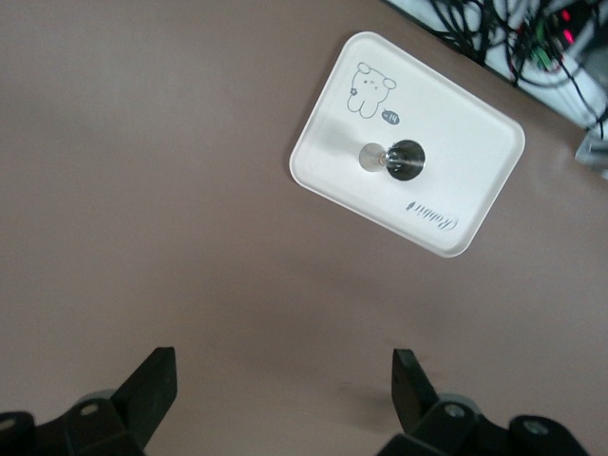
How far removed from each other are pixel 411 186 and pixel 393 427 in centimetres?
42.3

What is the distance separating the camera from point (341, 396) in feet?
2.013

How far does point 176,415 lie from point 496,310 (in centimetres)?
55.2

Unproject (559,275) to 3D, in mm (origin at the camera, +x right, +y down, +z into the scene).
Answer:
(429, 73, 621)

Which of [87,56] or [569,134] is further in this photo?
[569,134]

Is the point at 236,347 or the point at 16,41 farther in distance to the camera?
the point at 236,347

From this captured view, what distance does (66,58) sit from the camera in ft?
1.450

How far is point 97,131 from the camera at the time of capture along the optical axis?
1.528 ft

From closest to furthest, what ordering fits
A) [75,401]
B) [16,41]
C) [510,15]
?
[16,41], [510,15], [75,401]

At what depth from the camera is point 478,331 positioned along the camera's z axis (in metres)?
0.624

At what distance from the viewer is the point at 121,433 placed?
8.9cm

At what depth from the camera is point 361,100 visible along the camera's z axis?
0.506m

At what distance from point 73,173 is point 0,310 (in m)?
0.219

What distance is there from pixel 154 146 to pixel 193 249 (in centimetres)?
14.7

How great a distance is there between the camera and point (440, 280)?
23.23 inches

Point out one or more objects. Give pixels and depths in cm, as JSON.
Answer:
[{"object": "tray", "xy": [474, 142], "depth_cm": 54.3}]

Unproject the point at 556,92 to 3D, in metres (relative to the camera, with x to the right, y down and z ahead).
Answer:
(0.371, -0.207, 0.542)

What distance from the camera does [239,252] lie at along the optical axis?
531 mm
